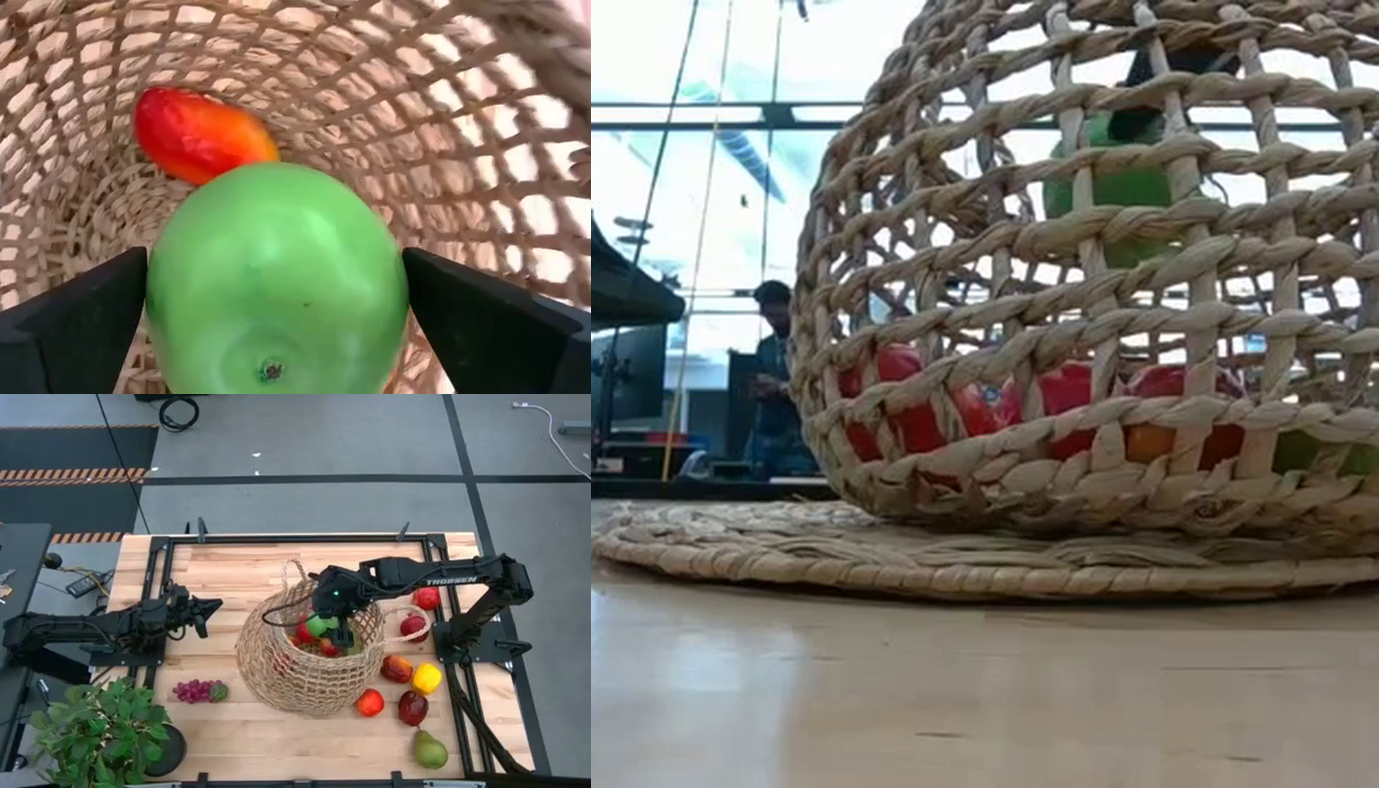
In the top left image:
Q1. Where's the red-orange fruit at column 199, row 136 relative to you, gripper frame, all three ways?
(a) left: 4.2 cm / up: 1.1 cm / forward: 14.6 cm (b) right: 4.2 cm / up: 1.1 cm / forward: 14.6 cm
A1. (a)

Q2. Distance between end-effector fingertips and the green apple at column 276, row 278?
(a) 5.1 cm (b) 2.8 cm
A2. (b)

